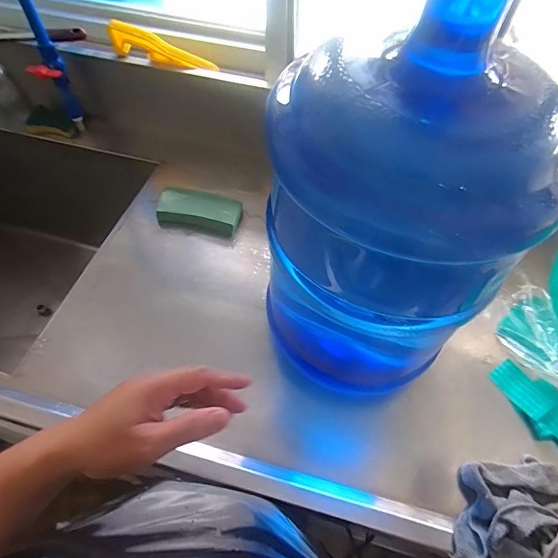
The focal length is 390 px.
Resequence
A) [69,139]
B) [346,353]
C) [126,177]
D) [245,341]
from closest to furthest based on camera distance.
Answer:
1. [346,353]
2. [245,341]
3. [69,139]
4. [126,177]

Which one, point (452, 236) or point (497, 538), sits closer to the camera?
point (452, 236)

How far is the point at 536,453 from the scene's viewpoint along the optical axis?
1.648 feet

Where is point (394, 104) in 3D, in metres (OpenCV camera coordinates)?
(0.084, -0.127, 0.280)

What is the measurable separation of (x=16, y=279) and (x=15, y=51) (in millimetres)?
724

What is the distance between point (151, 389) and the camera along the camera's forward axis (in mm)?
310

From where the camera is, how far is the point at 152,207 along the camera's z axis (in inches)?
28.36

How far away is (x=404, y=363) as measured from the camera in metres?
0.504

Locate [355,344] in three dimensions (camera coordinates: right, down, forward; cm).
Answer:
(10.1, 8.6, 51.6)

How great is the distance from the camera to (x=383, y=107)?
0.280 m

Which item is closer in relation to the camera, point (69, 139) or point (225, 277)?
point (225, 277)

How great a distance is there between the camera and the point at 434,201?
296 millimetres

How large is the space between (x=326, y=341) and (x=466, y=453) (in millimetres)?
233

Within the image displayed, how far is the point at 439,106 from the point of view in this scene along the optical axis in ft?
0.900

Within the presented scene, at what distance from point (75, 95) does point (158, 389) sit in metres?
0.731

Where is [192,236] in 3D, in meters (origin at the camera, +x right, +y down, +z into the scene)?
(-0.154, -0.076, 0.701)

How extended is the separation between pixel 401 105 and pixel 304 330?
32.2cm

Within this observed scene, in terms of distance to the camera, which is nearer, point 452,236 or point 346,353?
point 452,236

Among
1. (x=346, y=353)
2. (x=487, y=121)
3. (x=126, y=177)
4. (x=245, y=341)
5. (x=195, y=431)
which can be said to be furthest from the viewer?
(x=126, y=177)

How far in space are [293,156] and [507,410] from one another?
47.8 centimetres

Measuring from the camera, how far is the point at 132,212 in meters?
0.719

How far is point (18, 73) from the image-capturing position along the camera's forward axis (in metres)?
0.766

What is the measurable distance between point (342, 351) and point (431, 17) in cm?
38.6
